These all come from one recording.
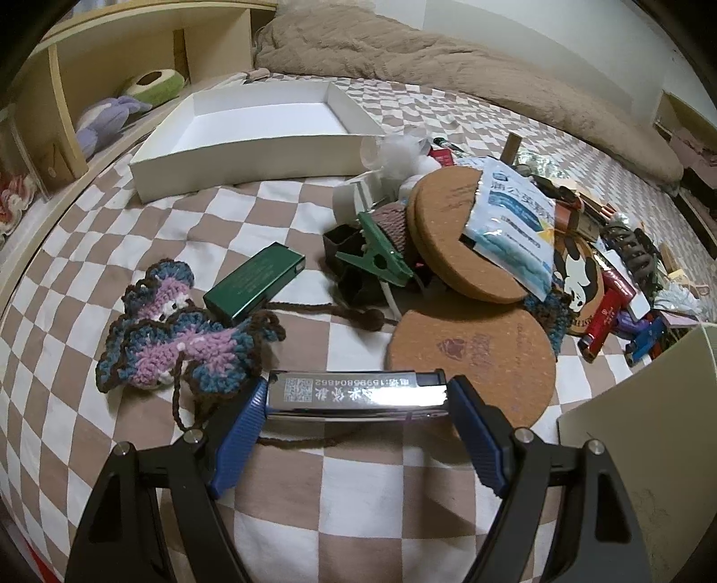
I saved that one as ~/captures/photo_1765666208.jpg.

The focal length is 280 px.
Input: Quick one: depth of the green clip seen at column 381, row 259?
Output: 0.146 meters, roughly.
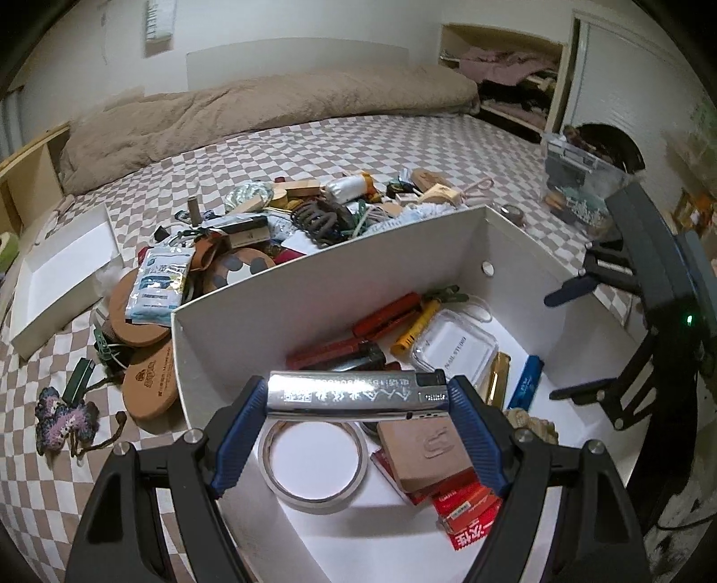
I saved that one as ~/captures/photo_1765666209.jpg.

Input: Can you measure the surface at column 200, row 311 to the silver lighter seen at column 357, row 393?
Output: Looks like 0.124 meters.
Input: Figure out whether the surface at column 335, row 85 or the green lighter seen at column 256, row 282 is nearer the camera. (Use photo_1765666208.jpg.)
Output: The green lighter seen at column 256, row 282, it seems.
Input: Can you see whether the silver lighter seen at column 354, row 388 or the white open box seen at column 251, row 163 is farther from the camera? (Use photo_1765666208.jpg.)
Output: The white open box is further away.
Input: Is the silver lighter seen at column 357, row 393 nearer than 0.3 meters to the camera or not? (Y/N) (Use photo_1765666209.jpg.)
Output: Y
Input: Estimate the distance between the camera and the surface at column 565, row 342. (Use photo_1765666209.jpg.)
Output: Close to 0.228 meters.
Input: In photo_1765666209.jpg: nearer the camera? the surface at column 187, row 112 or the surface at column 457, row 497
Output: The surface at column 457, row 497 is closest.
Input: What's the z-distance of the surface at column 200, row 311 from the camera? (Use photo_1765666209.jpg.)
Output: 0.165 meters.
